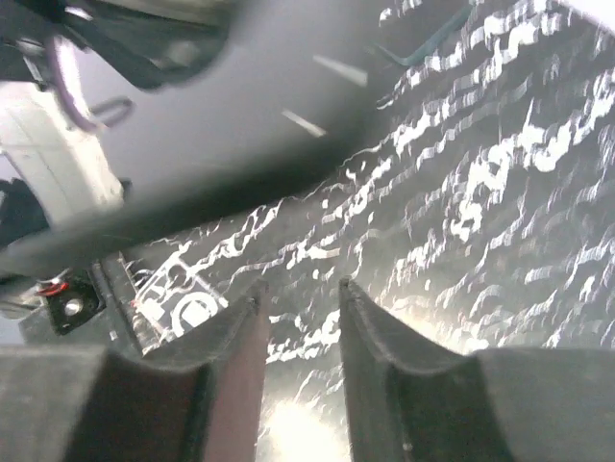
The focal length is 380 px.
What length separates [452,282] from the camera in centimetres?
41.4

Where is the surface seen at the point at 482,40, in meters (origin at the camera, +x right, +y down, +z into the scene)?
(0.246, -0.272, 0.523)

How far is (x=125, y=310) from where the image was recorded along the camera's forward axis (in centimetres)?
47.6

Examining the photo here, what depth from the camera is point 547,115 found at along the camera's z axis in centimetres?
46.7

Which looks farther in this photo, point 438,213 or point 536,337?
point 438,213

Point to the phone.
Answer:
(240, 97)

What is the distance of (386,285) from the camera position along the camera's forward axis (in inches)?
16.73

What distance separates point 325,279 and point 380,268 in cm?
6.4

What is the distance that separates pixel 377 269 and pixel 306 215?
0.112 metres

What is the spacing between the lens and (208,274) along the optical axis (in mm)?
467

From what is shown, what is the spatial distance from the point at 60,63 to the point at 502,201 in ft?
1.428

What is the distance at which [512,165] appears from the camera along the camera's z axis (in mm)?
451

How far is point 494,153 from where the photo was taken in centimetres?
46.1

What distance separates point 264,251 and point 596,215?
38.0cm

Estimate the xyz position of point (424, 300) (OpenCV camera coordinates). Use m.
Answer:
(0.127, 0.072, 0.412)

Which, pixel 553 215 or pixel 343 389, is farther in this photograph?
pixel 553 215

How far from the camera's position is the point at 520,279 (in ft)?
1.322
